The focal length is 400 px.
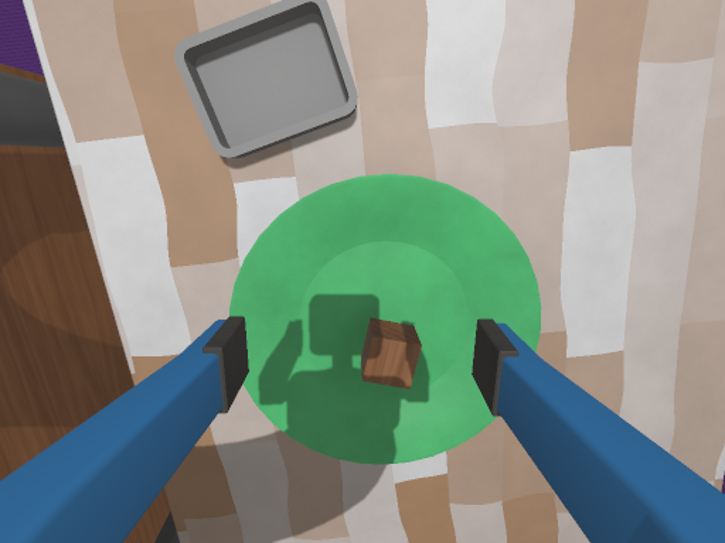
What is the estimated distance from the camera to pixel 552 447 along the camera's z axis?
0.272 ft

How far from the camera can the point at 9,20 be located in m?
1.029

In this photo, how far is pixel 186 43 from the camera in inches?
9.90

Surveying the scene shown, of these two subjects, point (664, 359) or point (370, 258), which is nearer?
point (370, 258)

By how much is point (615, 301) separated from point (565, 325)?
4.4 centimetres

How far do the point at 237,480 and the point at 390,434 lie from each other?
5.84 inches

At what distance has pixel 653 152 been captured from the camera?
0.301 m

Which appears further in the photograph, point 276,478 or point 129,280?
point 276,478

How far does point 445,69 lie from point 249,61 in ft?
0.442

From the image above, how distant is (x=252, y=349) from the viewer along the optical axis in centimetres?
31.3

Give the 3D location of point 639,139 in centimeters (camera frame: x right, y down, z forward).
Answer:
(20.5, -9.8, 29.9)

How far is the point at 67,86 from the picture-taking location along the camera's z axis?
0.276 m

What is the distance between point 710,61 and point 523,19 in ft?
0.459

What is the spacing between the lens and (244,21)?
250mm

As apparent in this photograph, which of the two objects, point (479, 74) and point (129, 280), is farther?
point (129, 280)

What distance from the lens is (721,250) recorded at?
32.4cm

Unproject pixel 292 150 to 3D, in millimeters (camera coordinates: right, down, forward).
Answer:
(-51, -88, 292)

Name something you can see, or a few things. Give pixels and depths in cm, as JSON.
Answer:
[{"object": "plate", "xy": [385, 275], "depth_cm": 31.5}, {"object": "tray", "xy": [268, 77], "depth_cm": 27.6}, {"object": "cube", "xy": [390, 354], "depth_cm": 29.3}]
